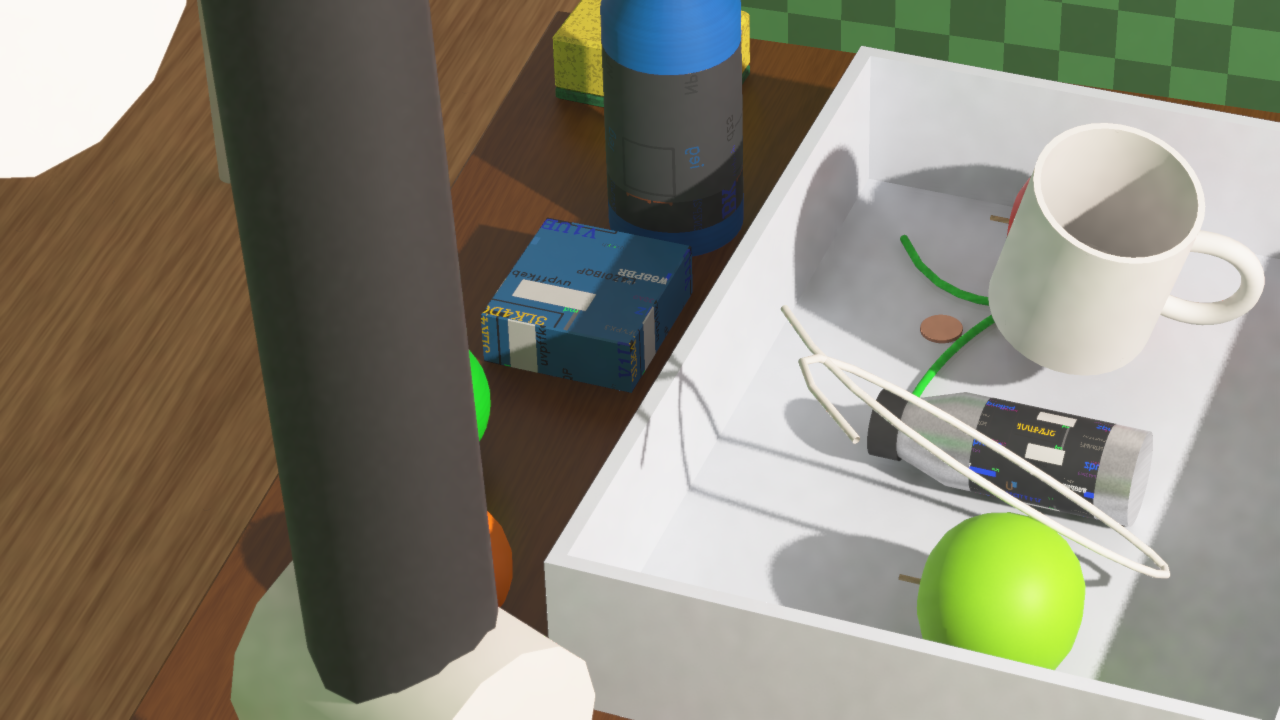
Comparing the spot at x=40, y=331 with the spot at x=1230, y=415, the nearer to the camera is the spot at x=1230, y=415.
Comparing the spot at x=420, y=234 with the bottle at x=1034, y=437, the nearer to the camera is the spot at x=420, y=234.
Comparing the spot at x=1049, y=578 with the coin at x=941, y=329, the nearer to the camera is the spot at x=1049, y=578.
